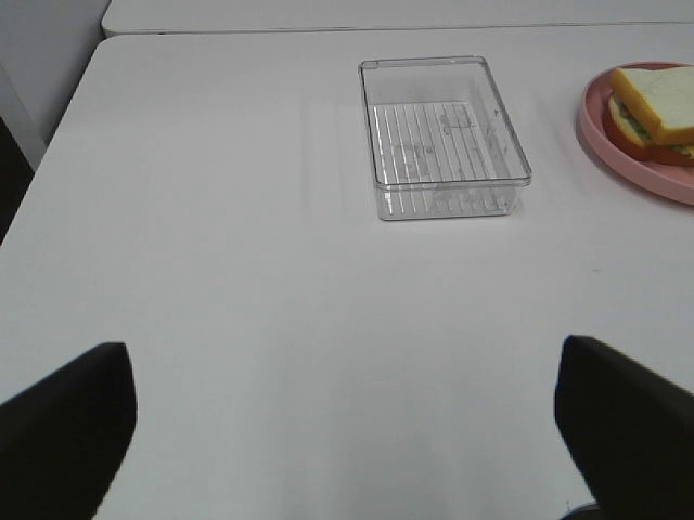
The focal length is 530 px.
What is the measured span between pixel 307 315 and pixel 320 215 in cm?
10.8

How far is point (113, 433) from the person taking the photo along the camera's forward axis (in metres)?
0.110

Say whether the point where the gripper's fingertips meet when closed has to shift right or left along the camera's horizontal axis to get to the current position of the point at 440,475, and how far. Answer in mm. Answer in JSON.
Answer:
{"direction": "right", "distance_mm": 60}

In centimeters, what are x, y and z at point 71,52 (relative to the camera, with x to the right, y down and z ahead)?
(-31.8, -21.4, 62.9)

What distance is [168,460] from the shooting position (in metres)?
0.345

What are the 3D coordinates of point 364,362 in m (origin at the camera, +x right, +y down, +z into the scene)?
(0.015, 0.092, 0.390)

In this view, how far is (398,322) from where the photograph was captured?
41.3cm

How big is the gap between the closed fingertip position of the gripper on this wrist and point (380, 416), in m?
0.260

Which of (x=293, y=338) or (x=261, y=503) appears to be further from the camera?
(x=293, y=338)

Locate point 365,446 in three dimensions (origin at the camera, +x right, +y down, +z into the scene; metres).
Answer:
(0.014, 0.137, 0.350)

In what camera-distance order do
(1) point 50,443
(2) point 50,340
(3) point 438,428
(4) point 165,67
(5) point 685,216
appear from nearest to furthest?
(1) point 50,443 < (3) point 438,428 < (2) point 50,340 < (5) point 685,216 < (4) point 165,67

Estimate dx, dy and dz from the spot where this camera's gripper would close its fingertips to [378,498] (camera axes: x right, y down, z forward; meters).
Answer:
(0.021, 0.129, 0.209)

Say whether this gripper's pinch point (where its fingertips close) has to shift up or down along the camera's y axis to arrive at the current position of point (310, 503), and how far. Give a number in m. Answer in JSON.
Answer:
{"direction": "down", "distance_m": 0.131}

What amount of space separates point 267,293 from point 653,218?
34.9 centimetres

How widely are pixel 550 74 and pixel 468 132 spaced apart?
0.154 m

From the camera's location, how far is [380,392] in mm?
375

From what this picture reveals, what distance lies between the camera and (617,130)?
0.524 metres

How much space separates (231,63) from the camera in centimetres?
64.6

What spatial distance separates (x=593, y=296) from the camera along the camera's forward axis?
0.430 m

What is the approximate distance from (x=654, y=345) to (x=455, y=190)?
0.621ft

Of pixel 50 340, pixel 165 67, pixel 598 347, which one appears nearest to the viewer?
pixel 598 347

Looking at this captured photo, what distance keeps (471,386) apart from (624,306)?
0.147 m

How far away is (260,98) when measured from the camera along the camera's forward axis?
0.602 m

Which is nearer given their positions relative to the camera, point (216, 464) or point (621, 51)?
point (216, 464)

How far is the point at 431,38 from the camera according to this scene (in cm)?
68.4

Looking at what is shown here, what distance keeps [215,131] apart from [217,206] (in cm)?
10.9

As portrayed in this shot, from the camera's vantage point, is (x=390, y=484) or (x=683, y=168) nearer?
(x=390, y=484)
